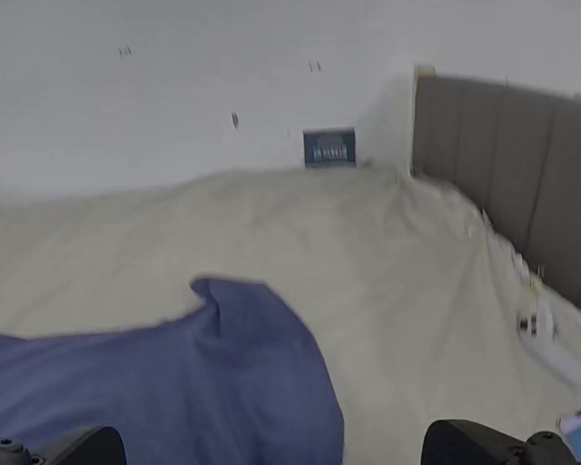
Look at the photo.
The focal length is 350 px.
Q1. depth of pixel x=482, y=56
Measure in millimetres. Just the number.
A1. 1076

Q2. depth of pixel x=571, y=210
Measure in millimetres. Just the number.
A2. 432

Q3. depth of pixel x=62, y=223
Measure in millimetres. Just the number.
A3. 882

Q4. depth of pixel x=496, y=287
Measure in millimetres. Just the number.
A4. 488

Q5. depth of pixel x=300, y=171
Measure in millimetres. Just the number.
A5. 1087

Q6. depth of pixel x=367, y=77
Measure in millimetres. Just the number.
A6. 1102

Q7. What's the camera's distance to pixel x=323, y=392 (millimetres)? Just the number.
A7. 357

